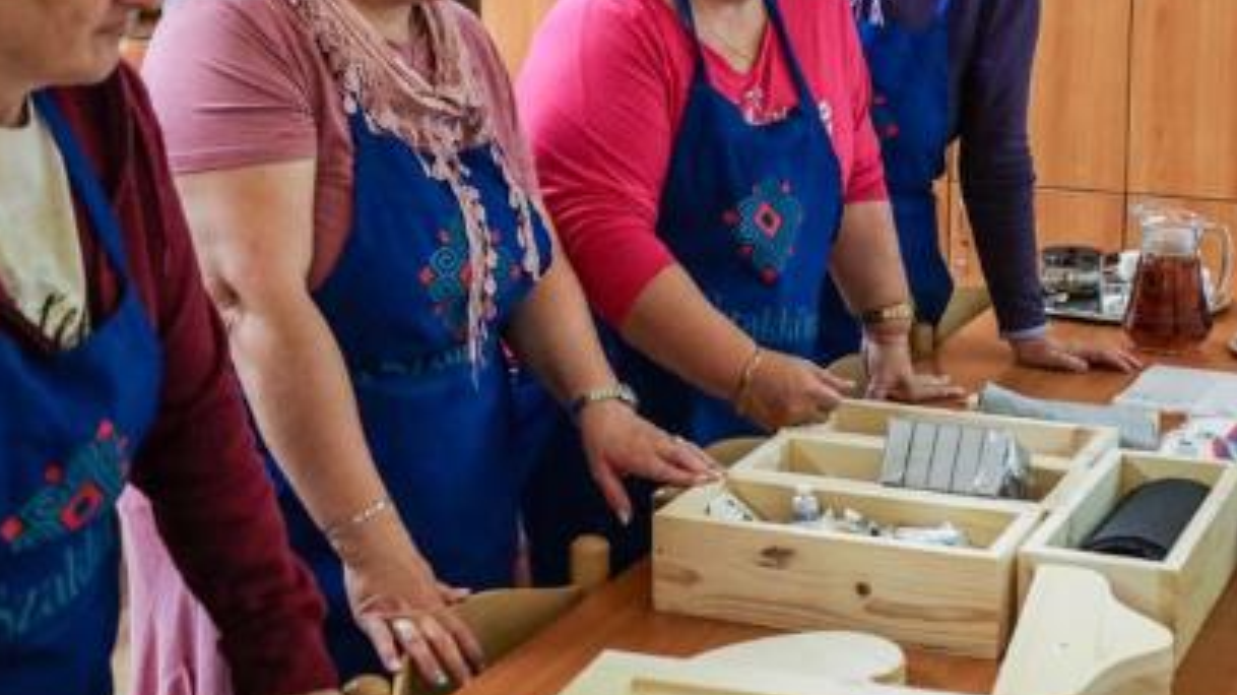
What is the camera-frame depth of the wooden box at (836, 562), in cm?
180.4
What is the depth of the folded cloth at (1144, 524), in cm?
191.4
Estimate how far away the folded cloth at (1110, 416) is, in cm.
229.1
